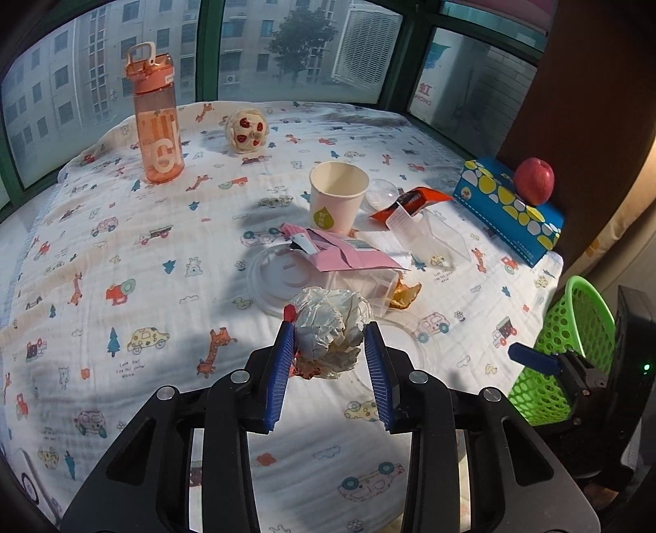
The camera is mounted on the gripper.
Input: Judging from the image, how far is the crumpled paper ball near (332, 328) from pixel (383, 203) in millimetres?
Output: 303
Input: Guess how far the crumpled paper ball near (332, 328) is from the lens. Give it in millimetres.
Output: 122
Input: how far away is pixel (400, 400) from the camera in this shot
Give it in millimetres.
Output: 69
